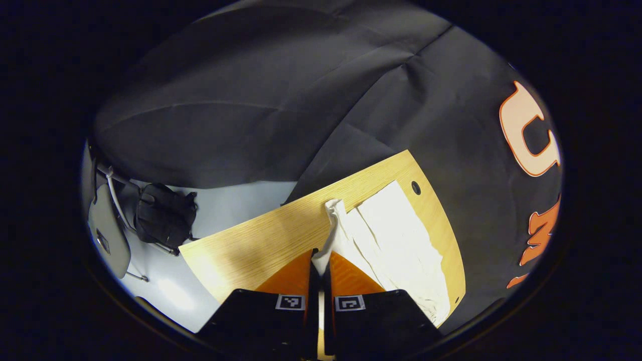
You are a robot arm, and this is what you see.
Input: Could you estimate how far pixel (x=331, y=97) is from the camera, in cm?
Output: around 41.3 centimeters
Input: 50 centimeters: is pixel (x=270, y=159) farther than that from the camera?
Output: yep
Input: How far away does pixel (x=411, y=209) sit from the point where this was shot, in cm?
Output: around 40.7 centimeters
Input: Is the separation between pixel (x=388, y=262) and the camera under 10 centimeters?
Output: nope
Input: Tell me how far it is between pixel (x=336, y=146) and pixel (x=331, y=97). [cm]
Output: around 24.4 centimeters
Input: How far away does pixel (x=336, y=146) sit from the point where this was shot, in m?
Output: around 0.622 meters
